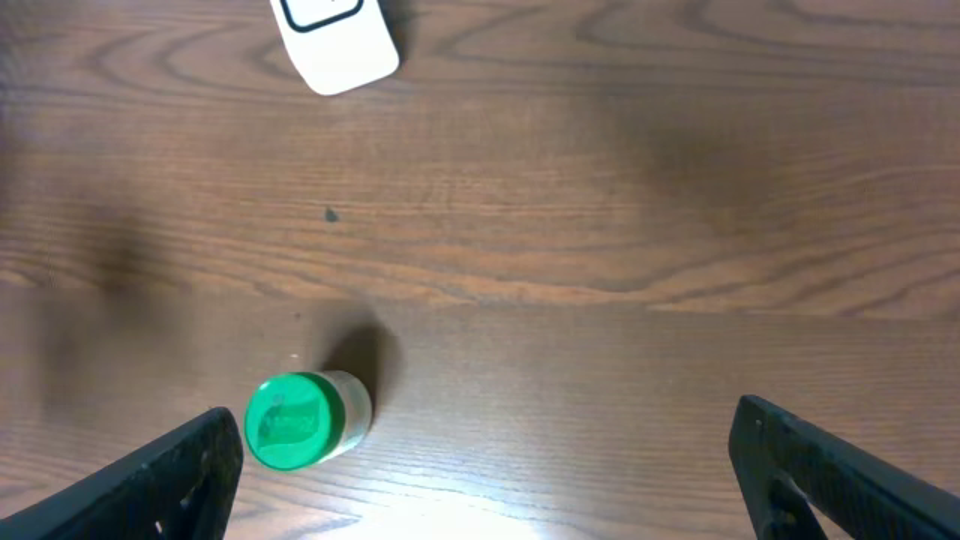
Is the green lid still farther away than 10 in along the line the tool tip is pointing? Yes or no?
Answer: No
What left-right shift would put the TCP in line with the green lid? In inches, please.
Answer: 4.7 left
